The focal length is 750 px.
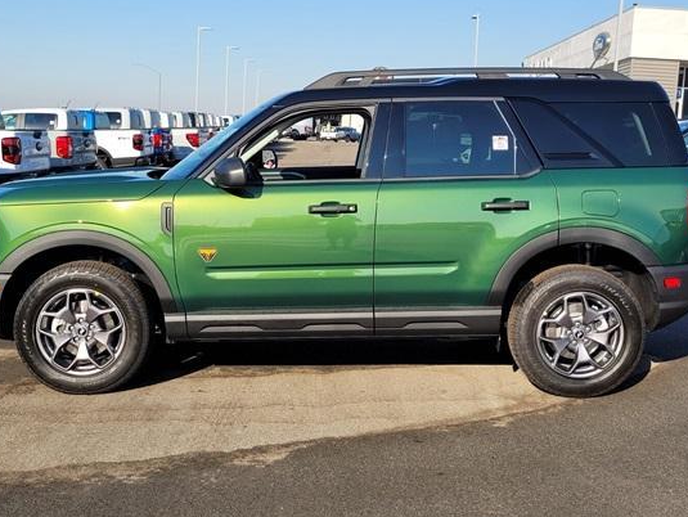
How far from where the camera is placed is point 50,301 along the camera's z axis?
15.1 ft

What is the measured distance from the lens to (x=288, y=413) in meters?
4.48

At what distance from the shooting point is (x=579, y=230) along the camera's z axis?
4.63 meters

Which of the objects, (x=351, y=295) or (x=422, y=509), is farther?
(x=351, y=295)

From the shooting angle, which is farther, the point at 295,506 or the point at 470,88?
the point at 470,88

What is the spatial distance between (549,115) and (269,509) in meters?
2.96

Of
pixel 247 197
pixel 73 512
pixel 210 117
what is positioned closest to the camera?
pixel 73 512

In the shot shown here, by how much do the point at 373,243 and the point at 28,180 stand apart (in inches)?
94.7

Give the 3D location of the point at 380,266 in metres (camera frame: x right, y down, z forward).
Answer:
(0.22, 0.05, 4.58)

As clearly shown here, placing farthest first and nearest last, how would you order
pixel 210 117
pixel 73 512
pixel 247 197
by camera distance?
1. pixel 210 117
2. pixel 247 197
3. pixel 73 512

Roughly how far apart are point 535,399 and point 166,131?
66.7ft

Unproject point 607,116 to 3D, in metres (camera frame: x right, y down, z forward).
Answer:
(1.68, -0.90, 4.78)

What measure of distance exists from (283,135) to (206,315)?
52.0 inches

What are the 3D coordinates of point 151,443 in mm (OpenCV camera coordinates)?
(-1039, 993, 4055)

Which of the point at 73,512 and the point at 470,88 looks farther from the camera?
the point at 470,88

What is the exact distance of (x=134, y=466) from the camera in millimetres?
3780

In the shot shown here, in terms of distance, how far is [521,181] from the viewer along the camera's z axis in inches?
183

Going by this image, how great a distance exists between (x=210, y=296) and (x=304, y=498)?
5.17ft

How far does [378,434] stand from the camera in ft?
13.7

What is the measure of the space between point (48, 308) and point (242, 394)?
1316 millimetres

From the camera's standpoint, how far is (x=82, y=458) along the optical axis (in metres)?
3.86

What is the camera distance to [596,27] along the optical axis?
39.7 metres

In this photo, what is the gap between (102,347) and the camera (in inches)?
185
